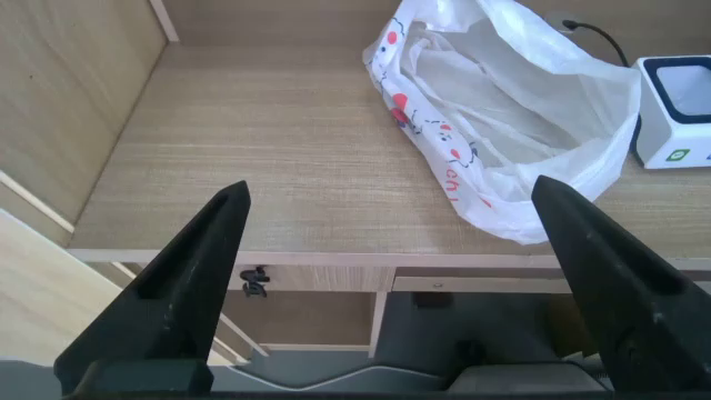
Report the depth value at the surface at 326,375. Give it in centimeters. No need to be exact.
92

How far into the scene is the surface at 541,255, counting from the camera? Give it in centimeters. No need to be exact.
34

Tell me which of the surface at 203,335 and the surface at 366,150 is more distant from the lens.
surface at 366,150

please estimate depth for the surface at 116,112
Give it in centimeters. No need to be exact.
40

Compute the norm of the vector from the surface at 541,255 to the surface at 203,335. Give it in centimeters. No need to be exact.
34

